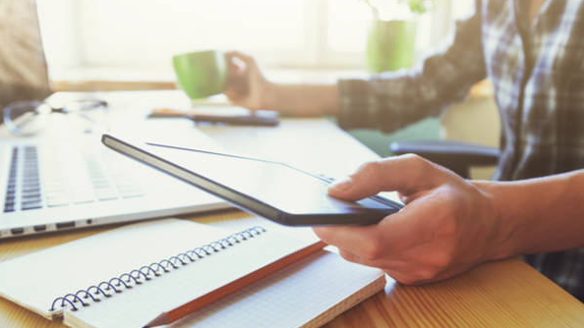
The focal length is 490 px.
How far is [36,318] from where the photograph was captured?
361 mm

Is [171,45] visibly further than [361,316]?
Yes

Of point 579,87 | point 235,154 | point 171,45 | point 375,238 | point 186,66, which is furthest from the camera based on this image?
point 171,45

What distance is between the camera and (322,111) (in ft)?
3.47

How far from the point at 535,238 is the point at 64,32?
157 cm

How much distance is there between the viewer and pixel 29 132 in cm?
92

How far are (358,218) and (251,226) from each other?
6.5 inches

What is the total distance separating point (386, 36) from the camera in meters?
1.40

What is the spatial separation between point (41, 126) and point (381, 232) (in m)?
0.82

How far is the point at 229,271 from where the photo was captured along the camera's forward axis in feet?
1.25

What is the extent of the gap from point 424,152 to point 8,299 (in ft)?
2.30

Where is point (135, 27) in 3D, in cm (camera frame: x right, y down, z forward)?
(-52, -46, 169)

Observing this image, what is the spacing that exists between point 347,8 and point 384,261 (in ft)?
5.03

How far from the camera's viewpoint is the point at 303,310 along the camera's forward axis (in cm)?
34

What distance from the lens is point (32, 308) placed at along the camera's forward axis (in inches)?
14.2

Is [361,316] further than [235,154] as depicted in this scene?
No

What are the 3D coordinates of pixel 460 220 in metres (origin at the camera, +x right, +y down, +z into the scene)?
(0.13, 0.04, 0.37)

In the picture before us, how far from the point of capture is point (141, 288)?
371mm

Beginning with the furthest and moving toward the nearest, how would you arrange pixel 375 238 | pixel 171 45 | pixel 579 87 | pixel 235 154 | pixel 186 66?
pixel 171 45 → pixel 186 66 → pixel 579 87 → pixel 235 154 → pixel 375 238

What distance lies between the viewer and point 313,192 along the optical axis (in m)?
0.37

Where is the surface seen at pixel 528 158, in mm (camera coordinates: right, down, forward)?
(410, -9, 813)

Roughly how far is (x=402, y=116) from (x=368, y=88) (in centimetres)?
11

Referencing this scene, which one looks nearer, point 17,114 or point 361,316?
point 361,316
